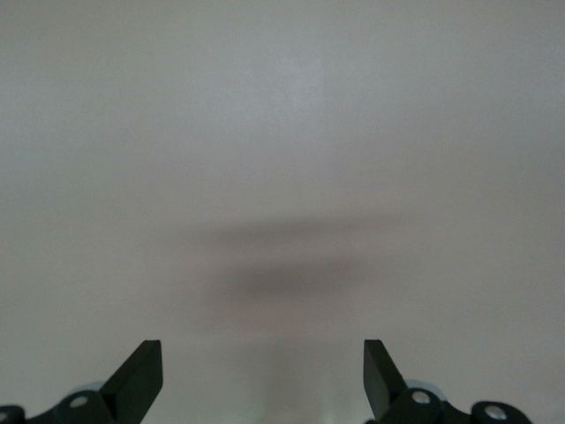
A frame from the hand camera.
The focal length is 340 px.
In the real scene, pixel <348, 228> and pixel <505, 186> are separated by 0.257 m, point to point.
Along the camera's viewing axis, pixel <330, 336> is 0.600 m out.
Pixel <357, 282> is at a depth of 0.578 m.
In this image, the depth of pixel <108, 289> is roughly 0.591 m.
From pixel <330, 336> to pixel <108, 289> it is 0.396 m.
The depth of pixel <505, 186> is 0.540 m.
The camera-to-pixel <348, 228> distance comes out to 0.559 m.
